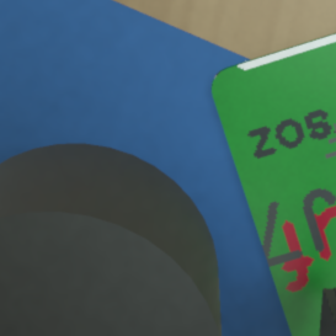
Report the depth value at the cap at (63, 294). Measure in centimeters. 12.0
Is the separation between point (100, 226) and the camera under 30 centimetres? Yep.
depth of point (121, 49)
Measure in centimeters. 13.7
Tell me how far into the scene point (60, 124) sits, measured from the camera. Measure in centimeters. 14.1
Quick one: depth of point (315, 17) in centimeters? 13.5
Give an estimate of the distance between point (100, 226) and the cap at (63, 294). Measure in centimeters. 1.0
